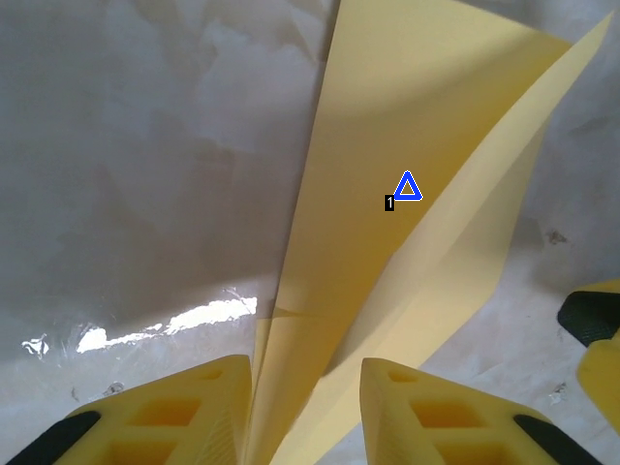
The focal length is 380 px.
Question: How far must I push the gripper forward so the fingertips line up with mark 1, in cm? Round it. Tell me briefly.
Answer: Mark 1 is 5 cm ahead.

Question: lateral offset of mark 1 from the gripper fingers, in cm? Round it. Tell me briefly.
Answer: About 3 cm to the right, I think.

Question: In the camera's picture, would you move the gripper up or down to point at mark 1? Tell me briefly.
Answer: Up from the camera's view.

